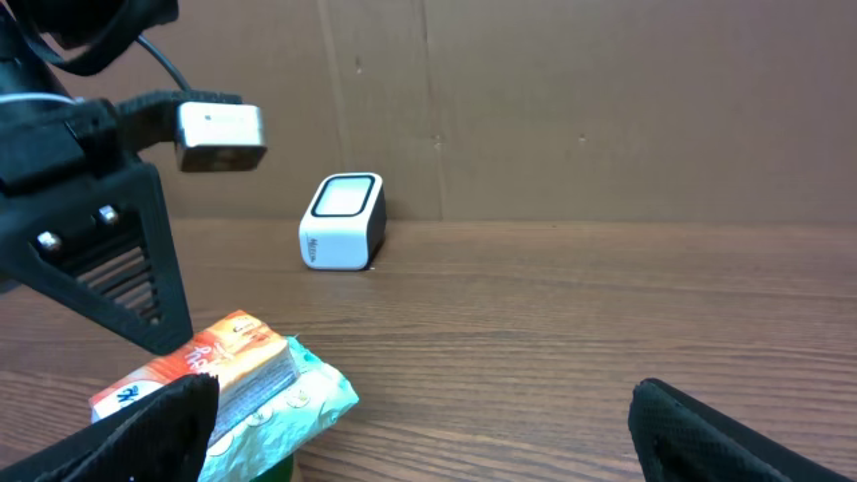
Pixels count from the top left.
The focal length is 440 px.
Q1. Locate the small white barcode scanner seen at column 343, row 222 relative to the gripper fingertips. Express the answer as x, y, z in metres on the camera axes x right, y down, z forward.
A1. -0.097, -0.054, 0.426

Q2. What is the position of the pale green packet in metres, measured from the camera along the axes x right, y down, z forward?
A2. -0.058, 0.082, 0.208

